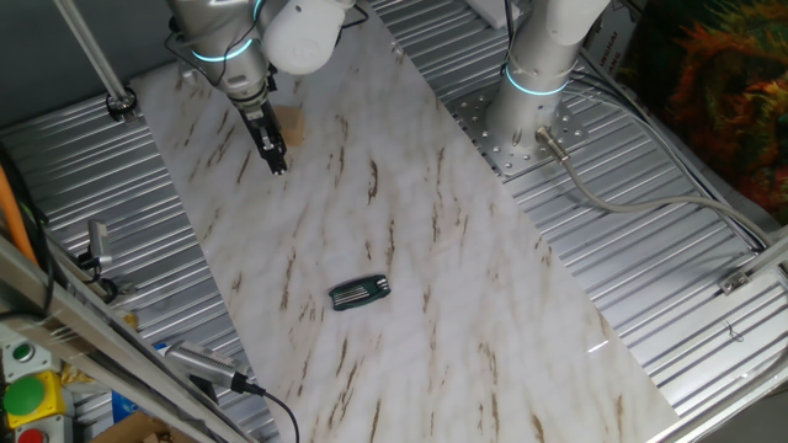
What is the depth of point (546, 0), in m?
0.907
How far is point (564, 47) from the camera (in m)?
0.988
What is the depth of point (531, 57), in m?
1.022
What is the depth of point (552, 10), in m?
0.907
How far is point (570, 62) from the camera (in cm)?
103.7
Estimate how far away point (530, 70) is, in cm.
104.7
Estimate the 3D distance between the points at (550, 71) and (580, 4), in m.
0.156
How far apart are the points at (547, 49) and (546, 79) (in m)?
0.073
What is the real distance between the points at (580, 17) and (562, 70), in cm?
12.8
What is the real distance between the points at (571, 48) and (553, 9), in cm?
11.8
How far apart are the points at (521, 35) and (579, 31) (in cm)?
10.3
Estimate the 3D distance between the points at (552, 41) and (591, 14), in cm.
7.4
